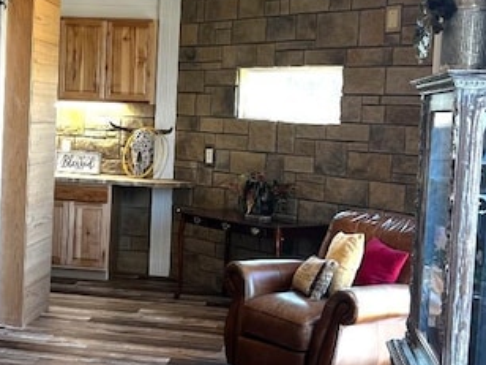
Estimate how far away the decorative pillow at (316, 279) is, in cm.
538.7
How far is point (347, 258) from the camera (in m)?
5.234
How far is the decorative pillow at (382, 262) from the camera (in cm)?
519.5
